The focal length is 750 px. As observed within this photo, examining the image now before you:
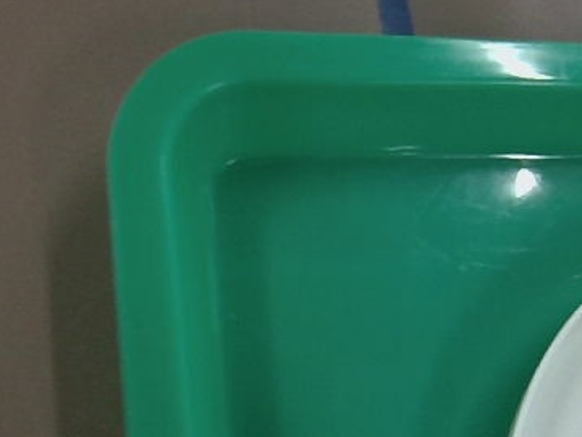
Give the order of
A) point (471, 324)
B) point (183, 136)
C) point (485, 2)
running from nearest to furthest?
point (183, 136), point (471, 324), point (485, 2)

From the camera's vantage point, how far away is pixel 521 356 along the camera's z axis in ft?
0.710

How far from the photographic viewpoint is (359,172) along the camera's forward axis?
0.222 m

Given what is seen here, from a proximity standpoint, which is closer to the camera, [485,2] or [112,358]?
[112,358]

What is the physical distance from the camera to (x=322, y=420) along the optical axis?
202 millimetres

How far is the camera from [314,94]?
197 mm

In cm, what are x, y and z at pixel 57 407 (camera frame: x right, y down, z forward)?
(-6.0, 4.8, 19.6)

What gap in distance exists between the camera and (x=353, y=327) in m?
0.210

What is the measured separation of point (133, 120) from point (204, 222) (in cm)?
3.8

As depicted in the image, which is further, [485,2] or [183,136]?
[485,2]

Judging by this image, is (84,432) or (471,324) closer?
(84,432)

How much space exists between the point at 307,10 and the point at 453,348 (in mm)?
112

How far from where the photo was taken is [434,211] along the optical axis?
22.3 centimetres

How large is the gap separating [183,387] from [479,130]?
0.113 meters

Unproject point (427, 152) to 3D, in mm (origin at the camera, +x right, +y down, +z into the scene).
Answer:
(41, -20, 225)

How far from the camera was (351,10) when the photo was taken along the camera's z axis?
238 mm

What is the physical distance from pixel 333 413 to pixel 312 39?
3.90 inches

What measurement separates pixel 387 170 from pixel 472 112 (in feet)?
0.100

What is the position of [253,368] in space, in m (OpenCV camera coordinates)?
(-0.010, 0.041, 0.203)

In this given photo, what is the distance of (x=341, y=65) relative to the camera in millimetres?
194

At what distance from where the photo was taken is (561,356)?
0.672 feet

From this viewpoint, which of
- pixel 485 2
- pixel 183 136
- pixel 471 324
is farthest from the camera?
pixel 485 2
